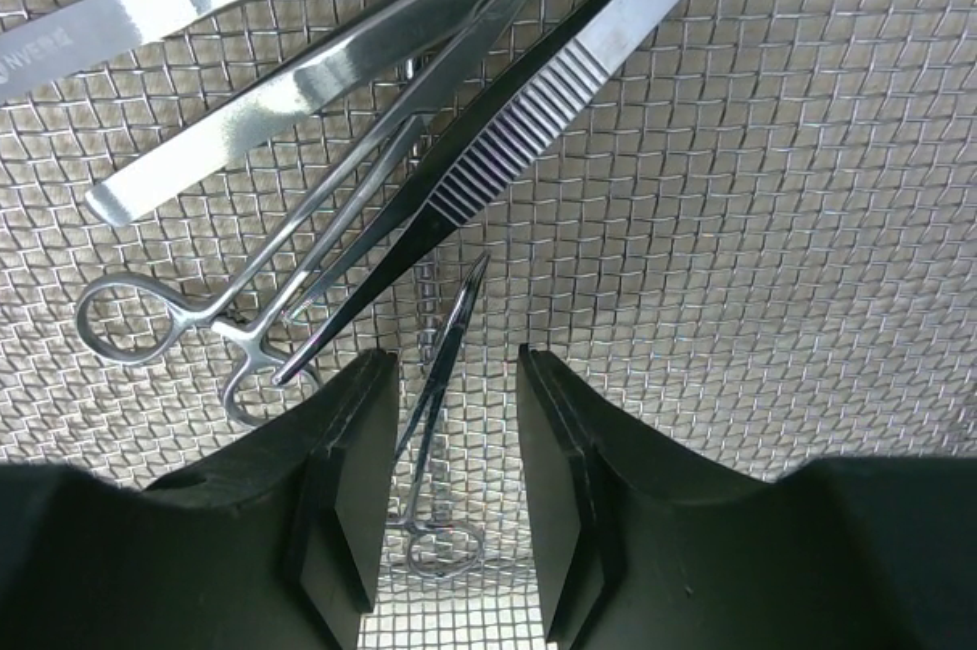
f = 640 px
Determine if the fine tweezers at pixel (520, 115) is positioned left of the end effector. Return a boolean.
False
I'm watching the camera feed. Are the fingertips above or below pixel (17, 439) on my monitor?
Above
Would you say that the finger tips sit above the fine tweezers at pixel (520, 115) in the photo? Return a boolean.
False
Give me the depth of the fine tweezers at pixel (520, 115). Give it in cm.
~11.4 centimetres
